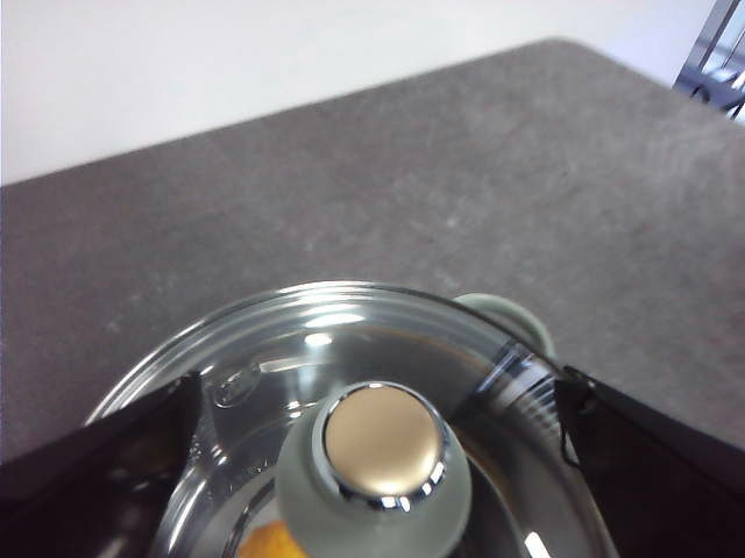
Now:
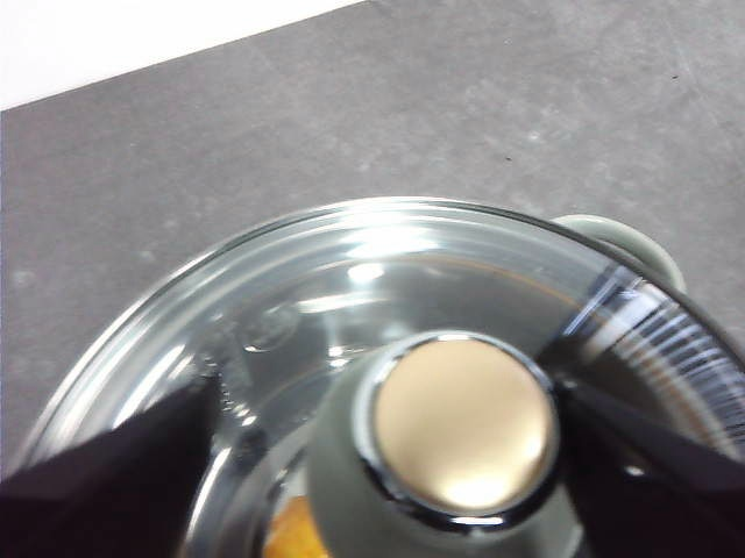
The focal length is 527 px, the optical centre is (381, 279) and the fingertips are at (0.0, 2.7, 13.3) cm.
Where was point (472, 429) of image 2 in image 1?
[389, 445]
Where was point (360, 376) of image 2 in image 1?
[315, 413]
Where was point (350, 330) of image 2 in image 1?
[301, 388]
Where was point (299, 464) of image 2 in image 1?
[262, 500]
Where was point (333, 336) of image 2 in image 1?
[286, 393]
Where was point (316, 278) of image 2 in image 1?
[275, 345]
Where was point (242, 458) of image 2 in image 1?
[212, 497]
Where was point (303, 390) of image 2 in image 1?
[259, 441]
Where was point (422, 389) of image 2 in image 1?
[357, 419]
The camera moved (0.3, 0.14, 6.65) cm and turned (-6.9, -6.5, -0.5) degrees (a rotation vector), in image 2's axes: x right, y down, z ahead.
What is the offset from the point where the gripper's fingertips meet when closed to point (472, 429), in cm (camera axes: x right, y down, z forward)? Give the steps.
Same point in image 1: (389, 445)
Lens distortion: small
With the camera's turn undone = (389, 445) rotated by (6.9, 6.5, 0.5) degrees = (447, 379)
Shift in y = 379 - 429 = -50 px
Pixels from centre = 379 - 279 = 100 px
Depth = (focal length * move down - pixels from centre * move ahead) / shift = (527 * 0.14 - 100 * 6.65) / (-50) = (73.78 - 665) / (-50) = -591.22 / (-50) = 11.8 cm
Right of the camera = (x - centre x) * depth / focal length = (472 - 381) * 11.8 / 527 = 2.0 cm
Down from the camera = (y - centre y) * depth / focal length = (429 - 279) * 11.8 / 527 = 3.4 cm
Offset = (right, down, depth) - fingertips = (2.0, 3.4, 11.8) - (0.0, 2.7, 13.3) = (2.0, 0.7, -1.5) cm
If I closed now, would that point be between the fingertips? maybe
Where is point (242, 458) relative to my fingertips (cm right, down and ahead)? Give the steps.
Same point in image 1: (212, 497)
Lens distortion: small
With the camera's turn undone = (212, 497) rotated by (6.9, 6.5, 0.5) degrees = (280, 420)
Shift in x = 280 - 242 = 38 px
Pixels from centre = 280 - 381 = -101 px
Depth = (focal length * move right - pixels from centre * move ahead) / shift = (527 * 0.3 - (-101) * 6.65) / 38 = (158.1 - (-671.65)) / 38 = 829.75 / 38 = 21.8 cm
Right of the camera = (x - centre x) * depth / focal length = (242 - 381) * 21.8 / 527 = -5.7 cm
Down from the camera = (y - centre y) * depth / focal length = (458 - 279) * 21.8 / 527 = 7.4 cm
Offset = (right, down, depth) - fingertips = (-5.7, 7.4, 21.8) - (0.0, 2.7, 13.3) = (-5.7, 4.7, 8.5) cm
If I closed now, would that point be between the fingertips? no
